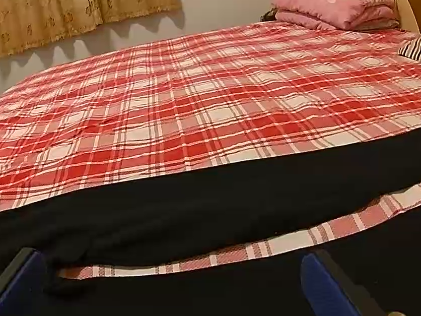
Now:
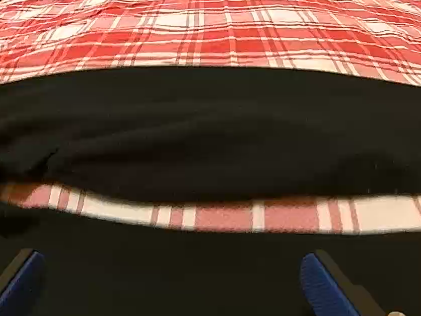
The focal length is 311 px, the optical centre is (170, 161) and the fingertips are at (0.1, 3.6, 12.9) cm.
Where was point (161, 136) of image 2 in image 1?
[151, 227]
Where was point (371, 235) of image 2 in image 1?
[278, 255]
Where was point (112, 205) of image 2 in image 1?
[131, 270]
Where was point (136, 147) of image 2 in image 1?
[138, 236]
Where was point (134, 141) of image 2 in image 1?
[136, 233]
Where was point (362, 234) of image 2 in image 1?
[274, 256]
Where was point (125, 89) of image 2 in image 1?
[120, 199]
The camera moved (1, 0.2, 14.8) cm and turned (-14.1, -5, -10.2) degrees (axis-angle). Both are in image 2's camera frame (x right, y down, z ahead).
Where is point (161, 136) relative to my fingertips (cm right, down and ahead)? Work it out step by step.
Same point in image 1: (151, 227)
Lens distortion: small
Corrected for the turn = (151, 227) rotated by (14.1, 5, 10.2) degrees = (174, 148)
Parallax in x = 174 - 161 = 13 px
Pixels from centre = 174 - 170 = 4 px
Depth = (focal length · move right - pixels from centre · move ahead) / parallax = (311 · 1 - 4 · 14.8) / 13 = (311 - 59.2) / 13 = 251.8 / 13 = 19.4 cm
Right of the camera = (x - centre x) · depth / focal length = (161 - 170) · 19.4 / 311 = -0.6 cm
Down from the camera = (y - centre y) · depth / focal length = (136 - 161) · 19.4 / 311 = -1.6 cm
From the fingertips = (right, down, depth) - fingertips = (-0.6, -1.6, 19.4) - (0.1, 3.6, 12.9) = (-0.7, -5.2, 6.5) cm
Between the fingers? no
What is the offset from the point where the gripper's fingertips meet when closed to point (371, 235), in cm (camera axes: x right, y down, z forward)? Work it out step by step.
Same point in image 1: (278, 255)
Lens distortion: too large to triangulate
Estimated depth ≈ 13.8 cm
Right of the camera ≈ 10.8 cm
Down from the camera ≈ 4.0 cm
From the fingertips = (right, down, depth) - fingertips = (10.8, 4.0, 13.8) - (0.1, 3.6, 12.9) = (10.7, 0.4, 0.9) cm
Between the fingers? no
